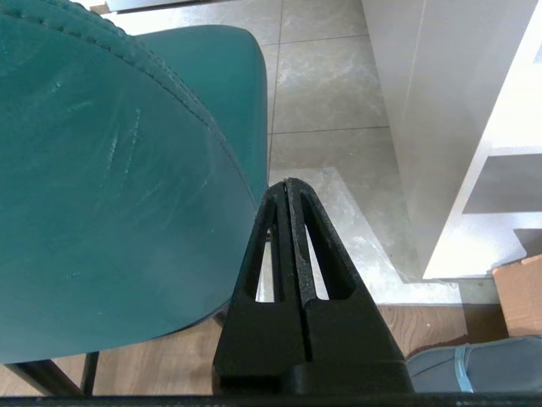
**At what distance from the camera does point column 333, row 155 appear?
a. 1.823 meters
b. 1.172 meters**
b

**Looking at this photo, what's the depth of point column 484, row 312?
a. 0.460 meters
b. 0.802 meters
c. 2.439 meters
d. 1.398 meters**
b

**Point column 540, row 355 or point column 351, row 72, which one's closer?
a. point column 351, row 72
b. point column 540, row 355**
b

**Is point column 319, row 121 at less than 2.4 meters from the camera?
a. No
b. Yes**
b

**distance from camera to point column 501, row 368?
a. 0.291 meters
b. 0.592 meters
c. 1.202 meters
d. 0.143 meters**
b

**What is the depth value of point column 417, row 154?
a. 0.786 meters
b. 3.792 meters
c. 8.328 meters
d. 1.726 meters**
a

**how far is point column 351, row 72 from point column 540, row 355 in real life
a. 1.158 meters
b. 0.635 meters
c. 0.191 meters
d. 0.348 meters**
a

